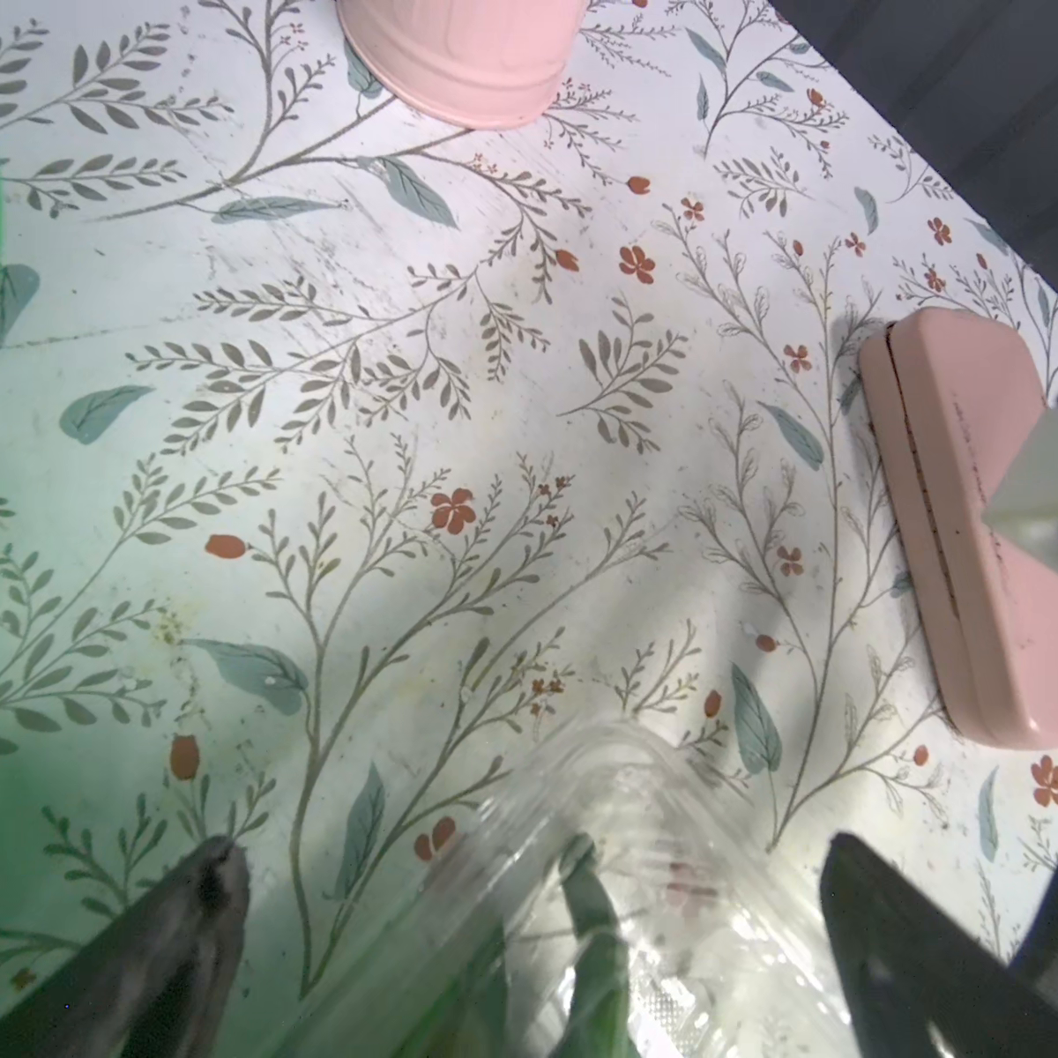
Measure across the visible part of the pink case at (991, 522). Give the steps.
Physical span ≈ 16.0 cm
Edge pixels: (931, 309), (1056, 747)
Span in pixels = sqrt((1056 - 931)^2 + (747 - 309)^2) = 455 px
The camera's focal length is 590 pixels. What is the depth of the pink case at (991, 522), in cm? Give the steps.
Distance = focal length * physical span / span in pixels = 590 * 16.0 / 455 = 20.7 cm
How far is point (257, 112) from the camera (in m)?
0.203
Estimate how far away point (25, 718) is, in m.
0.136
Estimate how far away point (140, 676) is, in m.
0.146
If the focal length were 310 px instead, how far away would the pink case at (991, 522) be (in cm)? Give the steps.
Distance = focal length * physical span / span in pixels = 310 * 16.0 / 455 = 10.9 cm
